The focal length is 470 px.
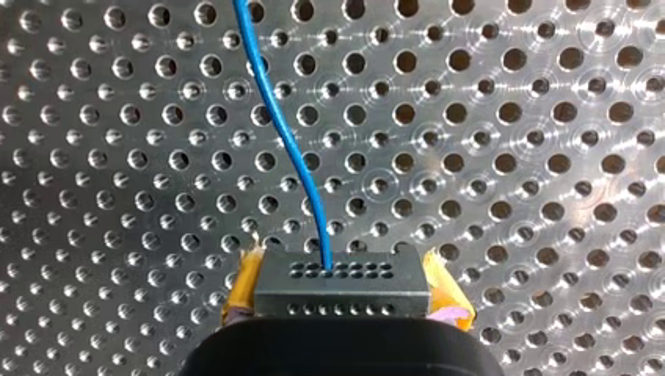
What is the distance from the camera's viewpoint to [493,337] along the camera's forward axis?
219 millimetres

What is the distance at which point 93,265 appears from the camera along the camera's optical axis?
23.9cm

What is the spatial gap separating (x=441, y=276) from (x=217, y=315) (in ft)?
0.48

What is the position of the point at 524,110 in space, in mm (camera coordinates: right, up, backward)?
(74, 35, -183)

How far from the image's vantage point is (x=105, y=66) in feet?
0.67

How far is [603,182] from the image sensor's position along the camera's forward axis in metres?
0.19

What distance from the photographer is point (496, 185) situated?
0.20 m

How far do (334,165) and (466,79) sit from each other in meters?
0.06

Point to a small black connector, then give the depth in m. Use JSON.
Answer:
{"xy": [341, 274], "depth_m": 0.116}

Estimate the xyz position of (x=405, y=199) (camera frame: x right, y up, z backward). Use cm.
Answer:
(3.1, 0.1, -20.5)

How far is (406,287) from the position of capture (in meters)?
0.11

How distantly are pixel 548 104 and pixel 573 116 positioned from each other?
0.036 ft

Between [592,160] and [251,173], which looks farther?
[251,173]

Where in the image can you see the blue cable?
[290,144]

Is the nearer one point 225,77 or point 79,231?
point 225,77

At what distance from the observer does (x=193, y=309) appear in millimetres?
238

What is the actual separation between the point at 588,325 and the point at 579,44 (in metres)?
0.12

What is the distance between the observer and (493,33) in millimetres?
178

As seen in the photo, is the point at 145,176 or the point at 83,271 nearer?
the point at 145,176
